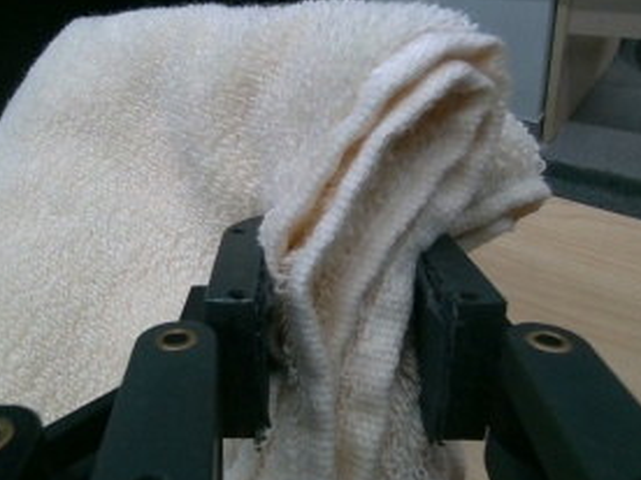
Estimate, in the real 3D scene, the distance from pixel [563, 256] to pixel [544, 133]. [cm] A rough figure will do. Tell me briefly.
Pixel [544, 133] lies at a distance from pixel [563, 256] of about 116 cm.
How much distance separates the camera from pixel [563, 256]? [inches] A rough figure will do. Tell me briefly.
Measured from the camera, pixel [563, 256] is 16 in away.
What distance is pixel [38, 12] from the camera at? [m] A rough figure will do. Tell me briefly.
From the viewpoint of this photo, pixel [38, 12] is 0.78 m away.
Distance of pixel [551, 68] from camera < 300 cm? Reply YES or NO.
YES
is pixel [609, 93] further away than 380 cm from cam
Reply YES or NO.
NO
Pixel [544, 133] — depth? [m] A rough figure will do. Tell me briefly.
In this image, the depth of pixel [544, 133] is roughly 1.44 m.
